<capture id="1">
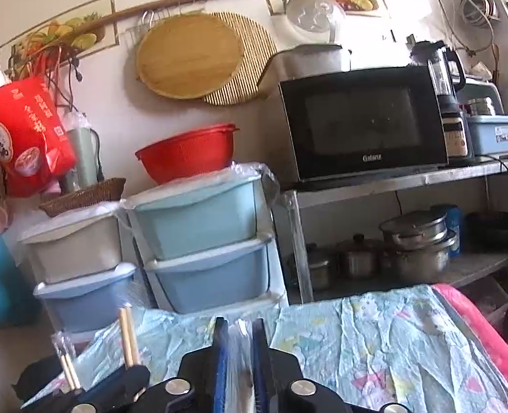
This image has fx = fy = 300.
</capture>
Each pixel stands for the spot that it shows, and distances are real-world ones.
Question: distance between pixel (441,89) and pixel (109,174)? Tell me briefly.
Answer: 118.4 cm

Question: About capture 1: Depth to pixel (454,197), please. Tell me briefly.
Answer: It's about 119.1 cm away.

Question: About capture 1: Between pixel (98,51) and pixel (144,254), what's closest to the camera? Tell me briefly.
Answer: Pixel (144,254) is closest.

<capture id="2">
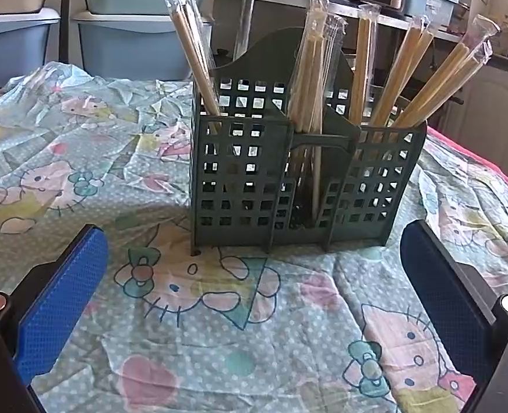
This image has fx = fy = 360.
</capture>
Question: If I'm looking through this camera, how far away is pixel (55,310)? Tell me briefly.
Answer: Its depth is about 7.9 cm.

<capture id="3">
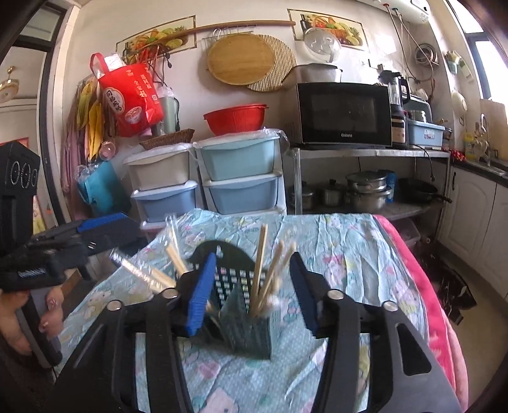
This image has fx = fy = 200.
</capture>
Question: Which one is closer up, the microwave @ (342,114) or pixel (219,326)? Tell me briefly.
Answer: Pixel (219,326) is closer to the camera.

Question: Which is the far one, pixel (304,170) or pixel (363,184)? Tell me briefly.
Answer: That's pixel (304,170).

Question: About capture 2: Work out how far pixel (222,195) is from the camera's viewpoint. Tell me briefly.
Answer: I'd estimate 25.0 cm.

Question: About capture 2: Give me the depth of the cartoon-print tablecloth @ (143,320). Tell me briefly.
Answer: Maybe 20.5 cm.

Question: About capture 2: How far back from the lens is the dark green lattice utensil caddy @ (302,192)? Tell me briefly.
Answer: Maybe 26.8 cm.

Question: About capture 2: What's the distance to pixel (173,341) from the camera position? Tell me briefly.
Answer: 19.6 cm.

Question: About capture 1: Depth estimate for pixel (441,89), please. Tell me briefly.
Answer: 82.3 cm or so.

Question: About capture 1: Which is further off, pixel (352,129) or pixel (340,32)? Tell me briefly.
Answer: Looks like pixel (340,32).

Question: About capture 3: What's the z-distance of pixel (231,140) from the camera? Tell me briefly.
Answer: It's about 70.1 cm away.

